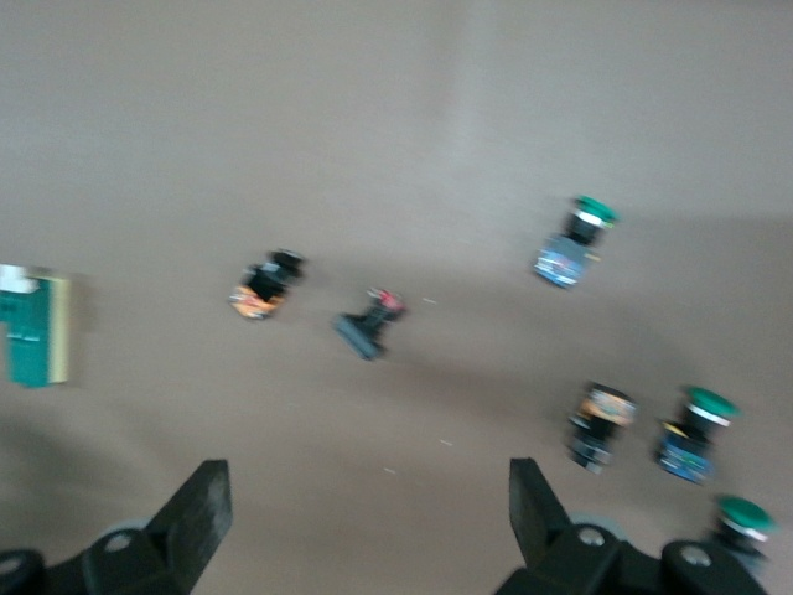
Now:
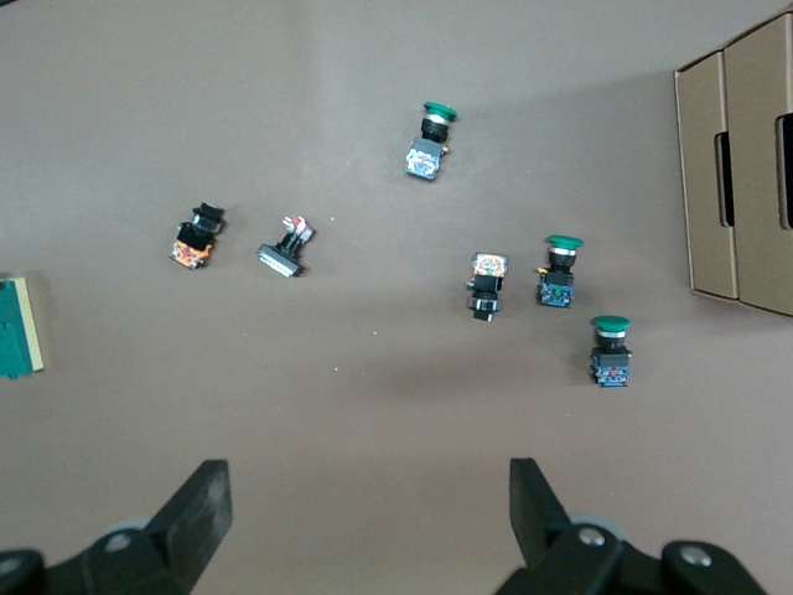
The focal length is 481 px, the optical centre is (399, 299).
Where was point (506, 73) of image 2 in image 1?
[689, 179]
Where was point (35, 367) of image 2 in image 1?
[56, 379]
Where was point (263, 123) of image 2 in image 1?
[374, 171]
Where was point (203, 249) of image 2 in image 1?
[267, 301]
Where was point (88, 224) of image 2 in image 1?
[148, 238]
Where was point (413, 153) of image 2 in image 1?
[548, 251]
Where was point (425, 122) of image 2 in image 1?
[574, 218]
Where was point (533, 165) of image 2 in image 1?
[693, 297]
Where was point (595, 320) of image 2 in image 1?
[723, 500]
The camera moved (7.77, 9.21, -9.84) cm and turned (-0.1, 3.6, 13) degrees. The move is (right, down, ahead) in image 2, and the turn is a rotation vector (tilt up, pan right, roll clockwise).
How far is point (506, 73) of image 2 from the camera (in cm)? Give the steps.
Match in image 1: (689, 179)
Lens distortion: small
With the camera's turn undone = (689, 179) rotated by (0.1, -3.6, -13) degrees = (617, 125)
Disparity in x = 617 - 506 = 111 px
Pixels from centre = 617 - 399 = 218 px
Depth = (focal length * move right - pixels from centre * move ahead) / disparity = (481 * 7.77 - 218 * (-9.84)) / 111 = (3737.37 - (-2145.12)) / 111 = 5882.49 / 111 = 53.0 cm
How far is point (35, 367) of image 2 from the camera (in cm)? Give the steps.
Match in image 1: (56, 379)
Lens distortion: small
With the camera's turn undone = (56, 379) rotated by (0.1, -3.6, -13) degrees = (37, 464)
Disparity in y = 464 - 367 = 97 px
Pixels from centre = 464 - 299 = 165 px
Depth = (focal length * move down - pixels from centre * move ahead) / disparity = (481 * 9.21 - 165 * (-9.84)) / 97 = (4430.01 - (-1623.6)) / 97 = 6053.61 / 97 = 62.4 cm
